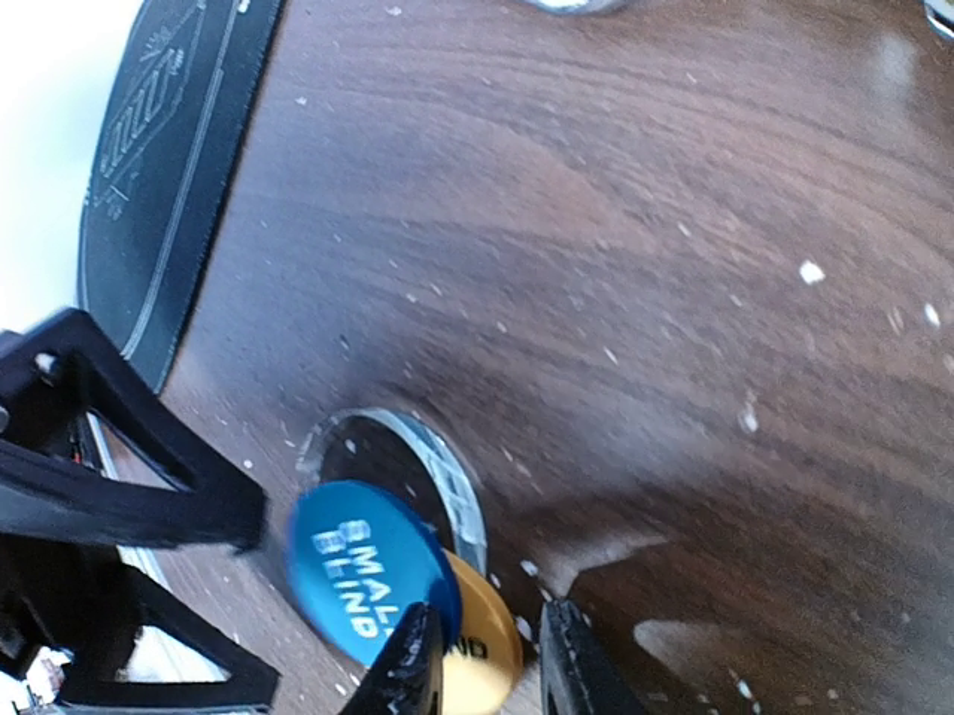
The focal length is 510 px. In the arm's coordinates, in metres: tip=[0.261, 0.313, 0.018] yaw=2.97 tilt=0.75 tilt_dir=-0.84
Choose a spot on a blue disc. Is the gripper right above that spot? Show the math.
Blue disc: at (365, 559)
Going straight down, the gripper lands at: (492, 625)
Gap right in the image: about -0.025 m
Gap up in the image: about 0.012 m
Image right, in the arm's axes = (cos(yaw), sin(yaw)) = (cos(2.97), sin(2.97)) = (-0.985, 0.171)
Image up, in the arm's axes = (-sin(yaw), cos(yaw)) = (-0.171, -0.985)
Move = gap right * image right + gap up * image up = -0.025 * (-0.985, 0.171) + 0.012 * (-0.171, -0.985) = (0.023, -0.016) m
Goal = tip + move = (0.261, 0.313) + (0.023, -0.016) = (0.284, 0.297) m
Distance to move = sqrt(0.023^2 + (-0.016)^2) = 0.028 m
Lined up (within 0.02 m)? 0.028 >= 0.02, so no
